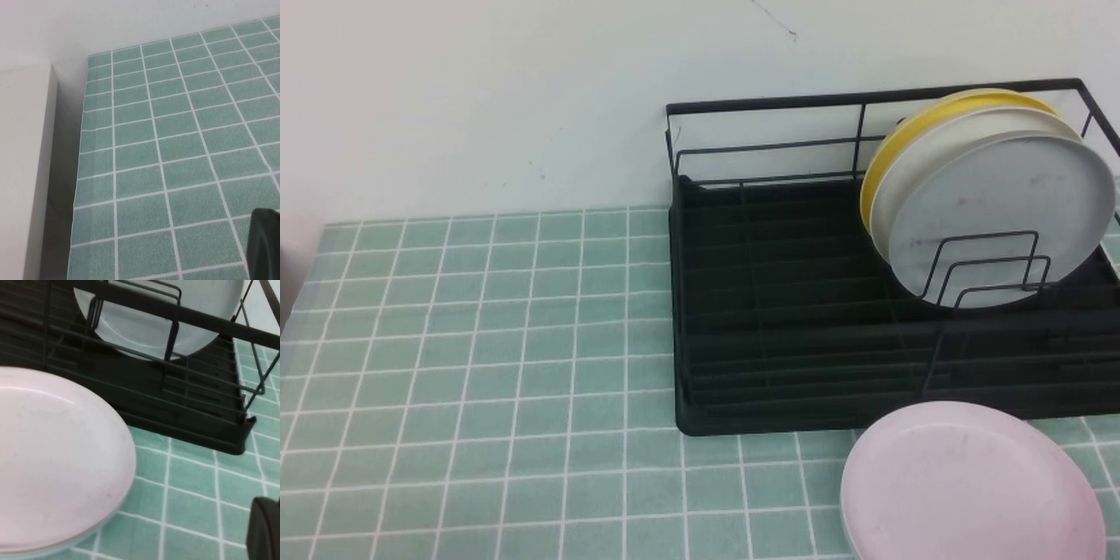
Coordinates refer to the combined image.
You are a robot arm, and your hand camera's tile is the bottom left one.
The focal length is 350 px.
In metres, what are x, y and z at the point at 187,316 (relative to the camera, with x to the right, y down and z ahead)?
(0.040, -0.087, 0.298)

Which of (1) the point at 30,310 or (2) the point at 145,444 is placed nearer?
(2) the point at 145,444

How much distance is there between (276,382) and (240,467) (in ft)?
0.741

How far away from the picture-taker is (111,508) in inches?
10.08

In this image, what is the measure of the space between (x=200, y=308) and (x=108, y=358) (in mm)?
126

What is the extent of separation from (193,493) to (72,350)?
0.222 meters

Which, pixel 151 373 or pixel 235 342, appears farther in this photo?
pixel 235 342

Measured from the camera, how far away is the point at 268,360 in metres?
0.578

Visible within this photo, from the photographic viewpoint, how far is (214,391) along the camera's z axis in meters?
0.422

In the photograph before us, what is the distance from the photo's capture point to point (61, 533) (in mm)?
243

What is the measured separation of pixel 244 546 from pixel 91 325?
291 millimetres

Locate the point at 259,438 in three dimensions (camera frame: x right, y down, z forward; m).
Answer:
(0.140, 0.022, 0.417)

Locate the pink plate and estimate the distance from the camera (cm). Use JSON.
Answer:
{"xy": [25, 455], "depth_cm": 29.2}

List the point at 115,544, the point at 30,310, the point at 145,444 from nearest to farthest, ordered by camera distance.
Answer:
1. the point at 115,544
2. the point at 145,444
3. the point at 30,310

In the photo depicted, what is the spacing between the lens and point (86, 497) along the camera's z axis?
27.3cm

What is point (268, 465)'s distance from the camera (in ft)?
1.259

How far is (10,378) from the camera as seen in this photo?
339mm

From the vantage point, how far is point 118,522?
277 millimetres
